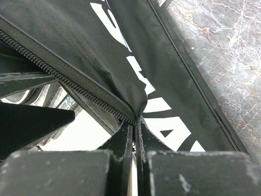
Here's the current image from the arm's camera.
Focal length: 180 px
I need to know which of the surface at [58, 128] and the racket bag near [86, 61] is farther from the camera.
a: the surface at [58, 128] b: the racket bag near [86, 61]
a
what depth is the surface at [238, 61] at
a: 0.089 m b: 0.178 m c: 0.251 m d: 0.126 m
b
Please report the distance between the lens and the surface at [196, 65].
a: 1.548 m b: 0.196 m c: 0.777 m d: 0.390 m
b
